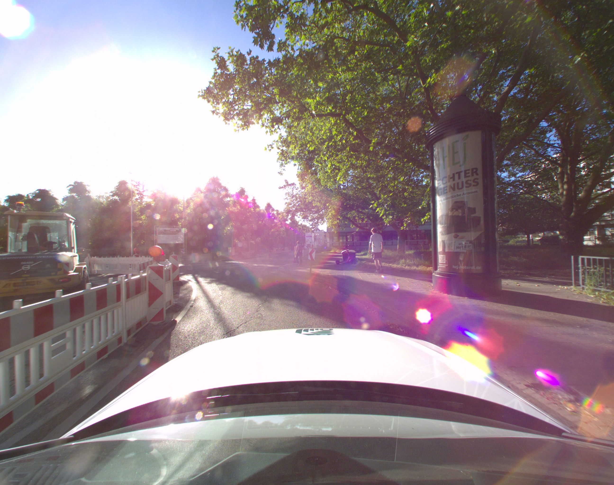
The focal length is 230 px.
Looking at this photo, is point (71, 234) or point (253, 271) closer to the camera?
point (71, 234)

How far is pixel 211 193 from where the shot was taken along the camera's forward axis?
81.6 feet

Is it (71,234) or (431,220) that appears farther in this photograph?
(71,234)

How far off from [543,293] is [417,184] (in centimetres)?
526

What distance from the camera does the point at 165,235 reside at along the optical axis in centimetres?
2280

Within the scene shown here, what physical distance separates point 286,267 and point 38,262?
32.7 feet

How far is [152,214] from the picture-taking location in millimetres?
25709

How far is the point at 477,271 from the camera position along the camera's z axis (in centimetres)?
553

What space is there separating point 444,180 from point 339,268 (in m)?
6.97

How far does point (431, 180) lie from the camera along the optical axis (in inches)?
250

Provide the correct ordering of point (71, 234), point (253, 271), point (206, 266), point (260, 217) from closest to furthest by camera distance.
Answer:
point (71, 234) < point (253, 271) < point (206, 266) < point (260, 217)

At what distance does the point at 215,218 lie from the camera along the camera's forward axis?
24383 mm

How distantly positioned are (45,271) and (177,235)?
18625 mm

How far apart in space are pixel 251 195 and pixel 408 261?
1323 inches

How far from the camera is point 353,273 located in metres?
9.87

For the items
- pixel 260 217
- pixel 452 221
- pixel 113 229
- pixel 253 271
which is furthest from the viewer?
pixel 260 217

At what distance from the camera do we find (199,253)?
35.3 m

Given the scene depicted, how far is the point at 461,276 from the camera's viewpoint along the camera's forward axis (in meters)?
5.61

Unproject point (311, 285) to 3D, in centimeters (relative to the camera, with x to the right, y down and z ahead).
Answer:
(-1, 155, 808)

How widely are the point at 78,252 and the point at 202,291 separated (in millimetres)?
4548

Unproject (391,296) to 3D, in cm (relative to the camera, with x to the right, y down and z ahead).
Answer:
(199, 136, 568)

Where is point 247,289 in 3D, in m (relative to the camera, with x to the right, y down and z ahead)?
(-2.15, 1.60, 7.76)

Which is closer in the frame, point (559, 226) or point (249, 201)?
point (559, 226)
